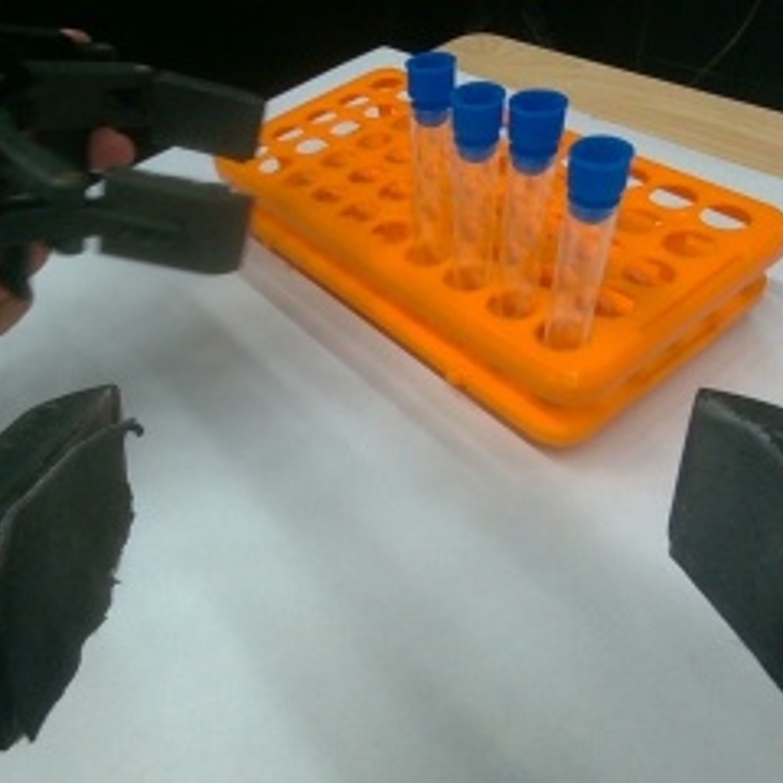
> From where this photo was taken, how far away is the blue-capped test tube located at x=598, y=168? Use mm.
About 182 mm.
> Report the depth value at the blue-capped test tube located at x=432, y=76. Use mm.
About 225 mm.
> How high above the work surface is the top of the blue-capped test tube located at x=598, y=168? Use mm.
About 115 mm.
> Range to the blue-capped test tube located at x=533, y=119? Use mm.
About 194 mm.
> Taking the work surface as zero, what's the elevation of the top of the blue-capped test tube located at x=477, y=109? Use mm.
About 118 mm.
